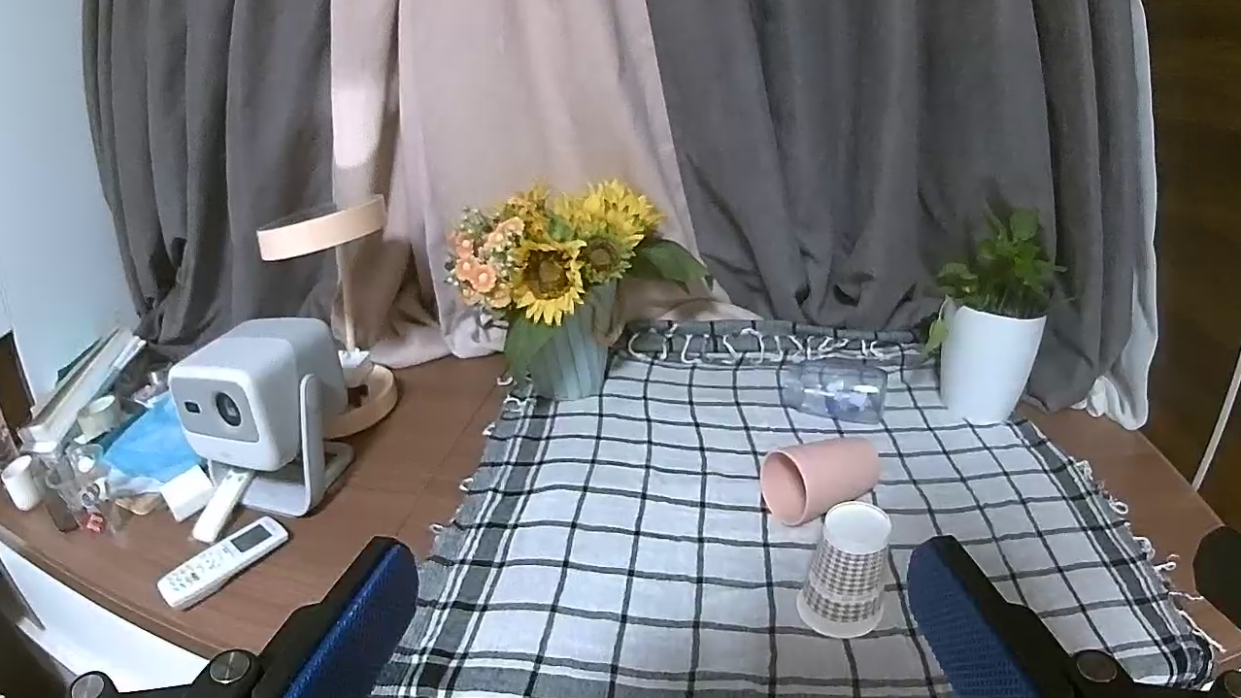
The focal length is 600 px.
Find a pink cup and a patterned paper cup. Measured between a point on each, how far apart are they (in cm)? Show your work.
Pink cup: at (806, 481), depth ~ 50.8 cm
Patterned paper cup: at (844, 586), depth ~ 40.1 cm
Offset across the image ~ 6.0 cm
Depth offset = 50.8 - 40.1 = 10.7 cm
Distance = sqrt(offset across the image**2 + depth offset**2) = sqrt(6.0**2 + 10.7**2) = 12.3 cm
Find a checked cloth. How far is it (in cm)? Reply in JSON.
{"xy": [607, 639], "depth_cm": 42.3}
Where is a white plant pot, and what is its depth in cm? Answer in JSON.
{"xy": [989, 354], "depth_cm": 64.2}
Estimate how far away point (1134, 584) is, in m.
0.405
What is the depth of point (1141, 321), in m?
0.631
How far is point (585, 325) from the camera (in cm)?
72.0
